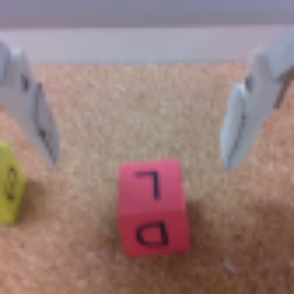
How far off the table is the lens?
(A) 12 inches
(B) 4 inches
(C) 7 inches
C
